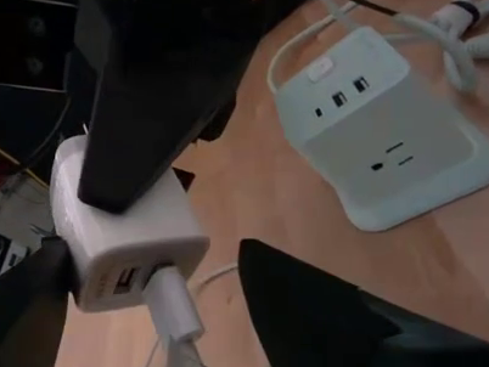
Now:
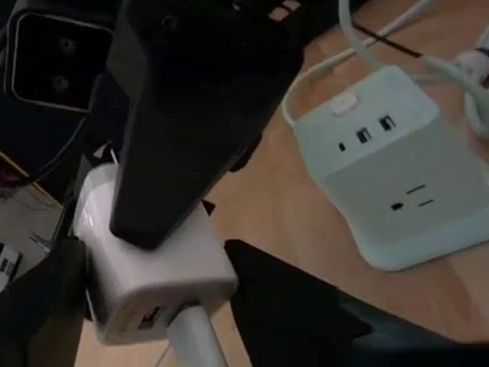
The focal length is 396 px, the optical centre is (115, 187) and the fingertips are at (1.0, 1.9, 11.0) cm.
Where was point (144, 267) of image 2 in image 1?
[114, 230]
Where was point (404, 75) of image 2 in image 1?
[377, 36]
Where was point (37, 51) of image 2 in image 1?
[6, 33]
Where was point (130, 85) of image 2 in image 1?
[96, 58]
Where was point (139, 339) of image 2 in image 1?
[117, 305]
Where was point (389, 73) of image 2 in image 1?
[362, 35]
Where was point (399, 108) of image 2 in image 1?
[372, 69]
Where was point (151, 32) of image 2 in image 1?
[113, 3]
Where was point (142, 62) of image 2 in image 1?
[106, 34]
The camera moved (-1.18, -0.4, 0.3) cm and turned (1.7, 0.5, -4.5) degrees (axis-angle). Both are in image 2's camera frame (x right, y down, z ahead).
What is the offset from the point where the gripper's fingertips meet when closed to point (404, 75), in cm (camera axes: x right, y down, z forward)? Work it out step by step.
In image 1: (377, 36)
Lens distortion: small
With the camera's turn undone = (377, 36) rotated by (-1.7, -0.5, 4.5) degrees = (380, 71)
Disparity in x = 380 - 404 = -24 px
Pixels from centre = 380 - 115 = 265 px
Depth = (focal length × move right - pixels from centre × move ahead) / disparity = (396 × (-1.18) - 265 × 0.3) / (-24) = (-467.28 - 79.5) / (-24) = -546.78 / (-24) = 22.8 cm
Right of the camera ≈ 16.9 cm
Down from the camera ≈ -6.5 cm
From the fingertips = (right, down, depth) - fingertips = (16.9, -6.5, 22.8) - (1.0, 1.9, 11.0) = (15.9, -8.4, 11.8) cm
Would the fingertips close on that exact spot? no
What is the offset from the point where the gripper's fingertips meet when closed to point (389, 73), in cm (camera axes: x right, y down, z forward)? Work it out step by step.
In image 1: (362, 35)
Lens distortion: small
With the camera's turn undone = (362, 35) rotated by (-1.7, -0.5, 4.5) degrees = (365, 68)
Disparity in x = 365 - 389 = -24 px
Pixels from centre = 365 - 115 = 250 px
Depth = (focal length × move right - pixels from centre × move ahead) / disparity = (396 × (-1.18) - 250 × 0.3) / (-24) = (-467.28 - 75) / (-24) = -542.28 / (-24) = 22.6 cm
Right of the camera ≈ 15.9 cm
Down from the camera ≈ -6.6 cm
From the fingertips = (right, down, depth) - fingertips = (15.9, -6.6, 22.6) - (1.0, 1.9, 11.0) = (14.9, -8.5, 11.6) cm
Would the fingertips close on that exact spot? no
